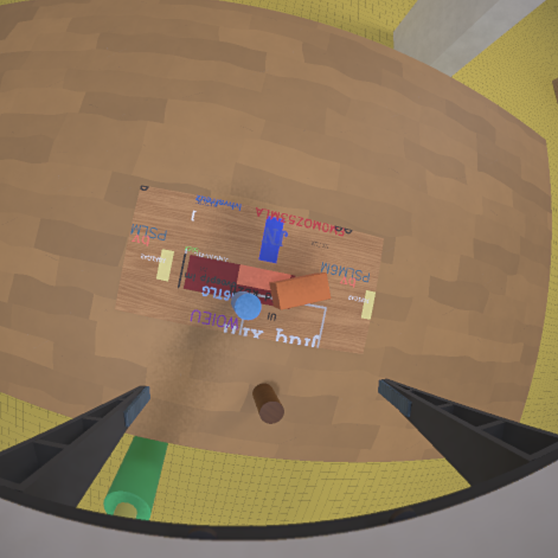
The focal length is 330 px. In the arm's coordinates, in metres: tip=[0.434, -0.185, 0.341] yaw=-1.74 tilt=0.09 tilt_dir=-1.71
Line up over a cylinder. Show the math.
Cylinder: at (245, 305)
Going straight down, the gripper lands at: (228, 312)
Error right in the image ≈ 0.019 m
Error up in the image ≈ 0.018 m
Image right, in the arm's axes = (cos(yaw), sin(yaw)) = (cos(-1.74), sin(-1.74)) = (-0.168, -0.986)
Image up, in the arm's axes = (-sin(yaw), cos(yaw)) = (0.986, -0.168)
Move = error right * image right + error up * image up = 0.019 * (-0.168, -0.986) + 0.018 * (0.986, -0.168) = (0.015, -0.022) m
New position = tip + move = (0.434, -0.185) + (0.015, -0.022) = (0.449, -0.207) m
Length of the move = sqrt(0.015^2 + (-0.022)^2) = 0.027 m
Already lined up (within 0.02 m)? 0.027 >= 0.02, so no
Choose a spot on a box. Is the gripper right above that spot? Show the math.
Box: at (300, 290)
Going straight down, the gripper lands at: (228, 312)
Error right in the image ≈ 0.099 m
Error up in the image ≈ 0.033 m
Image right, in the arm's axes = (cos(yaw), sin(yaw)) = (cos(-1.74), sin(-1.74)) = (-0.168, -0.986)
Image up, in the arm's axes = (-sin(yaw), cos(yaw)) = (0.986, -0.168)
Move = error right * image right + error up * image up = 0.099 * (-0.168, -0.986) + 0.033 * (0.986, -0.168) = (0.016, -0.103) m
New position = tip + move = (0.434, -0.185) + (0.016, -0.103) = (0.450, -0.288) m
Length of the move = sqrt(0.016^2 + (-0.103)^2) = 0.104 m
Lined up (within 0.02 m)? 0.104 >= 0.02, so no
